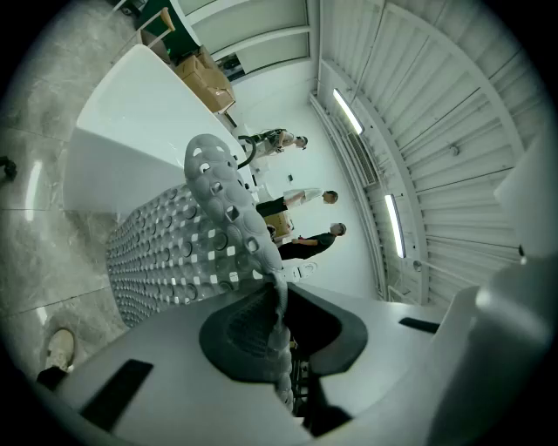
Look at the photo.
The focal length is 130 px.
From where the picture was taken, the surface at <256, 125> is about 343 centimetres away.
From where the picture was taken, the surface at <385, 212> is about 246 centimetres away.
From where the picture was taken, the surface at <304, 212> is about 331 centimetres away.
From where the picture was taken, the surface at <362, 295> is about 309 centimetres away.
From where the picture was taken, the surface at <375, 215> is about 288 centimetres away.
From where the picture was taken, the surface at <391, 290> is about 250 centimetres away.
